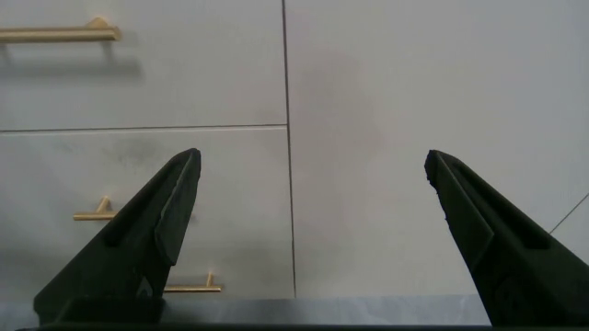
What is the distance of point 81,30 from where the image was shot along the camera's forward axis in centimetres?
21.2

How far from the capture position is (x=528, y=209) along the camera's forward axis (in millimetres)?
418

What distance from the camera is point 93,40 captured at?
220 mm

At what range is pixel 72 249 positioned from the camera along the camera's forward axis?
0.442m

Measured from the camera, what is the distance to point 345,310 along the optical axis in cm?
68.1

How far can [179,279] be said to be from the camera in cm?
53.1

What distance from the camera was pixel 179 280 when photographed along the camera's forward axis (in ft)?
1.753

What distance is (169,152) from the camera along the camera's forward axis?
0.305 meters
